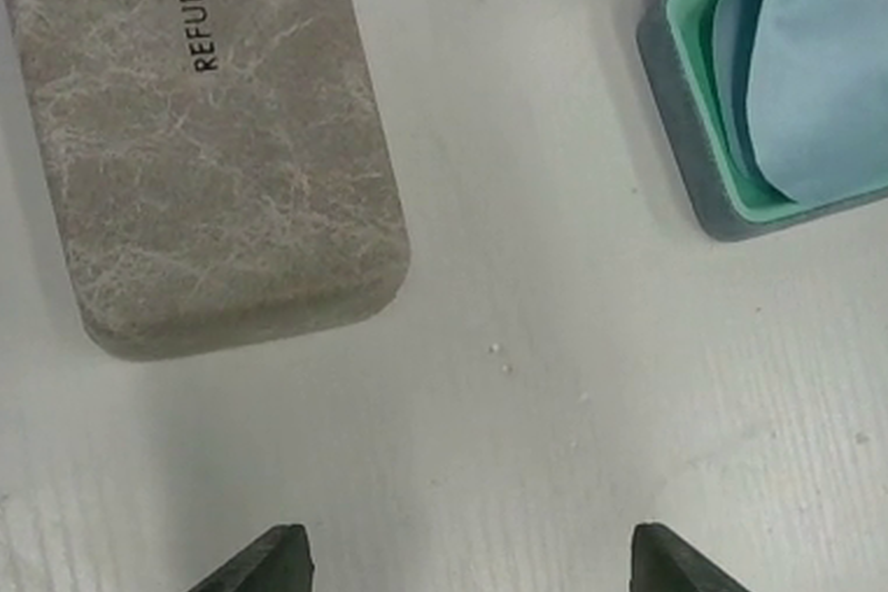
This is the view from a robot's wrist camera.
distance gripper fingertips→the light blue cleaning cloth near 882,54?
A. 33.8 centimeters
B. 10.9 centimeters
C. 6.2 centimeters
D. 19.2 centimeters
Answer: D.
